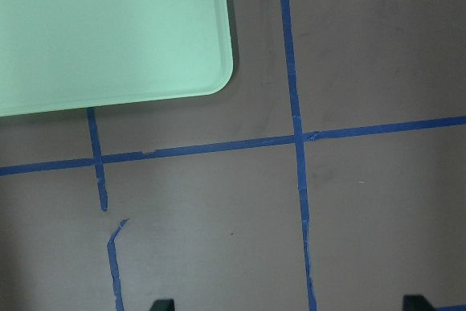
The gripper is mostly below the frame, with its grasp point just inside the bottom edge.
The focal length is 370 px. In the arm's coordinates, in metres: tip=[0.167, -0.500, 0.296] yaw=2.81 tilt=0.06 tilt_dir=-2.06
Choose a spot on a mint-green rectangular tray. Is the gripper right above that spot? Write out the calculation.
Mint-green rectangular tray: pixel (86, 41)
Going straight down, the gripper lands at: (268, 206)
Offset right in the picture: about -0.207 m
Offset up in the picture: about 0.199 m
Picture right, in the arm's axes = (cos(yaw), sin(yaw)) = (cos(2.81), sin(2.81)) = (-0.946, 0.326)
Picture up, in the arm's axes = (-sin(yaw), cos(yaw)) = (-0.326, -0.946)
Move = offset right * picture right + offset up * picture up = -0.207 * (-0.946, 0.326) + 0.199 * (-0.326, -0.946) = (0.131, -0.256) m
New position = tip + move = (0.167, -0.500) + (0.131, -0.256) = (0.298, -0.756) m
Distance to move = sqrt(0.131^2 + (-0.256)^2) = 0.288 m
Lined up (within 0.02 m)? 0.288 >= 0.02, so no
